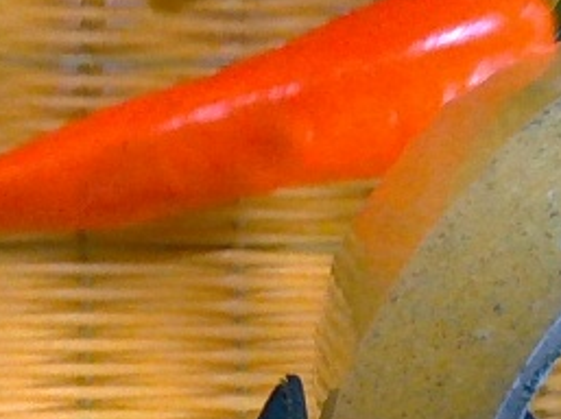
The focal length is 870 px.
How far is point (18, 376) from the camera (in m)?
0.201
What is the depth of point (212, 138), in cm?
18.4
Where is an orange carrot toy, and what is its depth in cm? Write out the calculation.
Location: (326, 108)
Endpoints: (21, 230), (554, 16)
Size in pixels = √((554 − 21)² + (230 − 16)²) = 574 px
Actual size ≈ 12.4 cm
Distance = focal length × actual size / size in pixels = 870 × 12.4 / 574 = 18.8 cm
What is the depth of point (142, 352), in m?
0.205
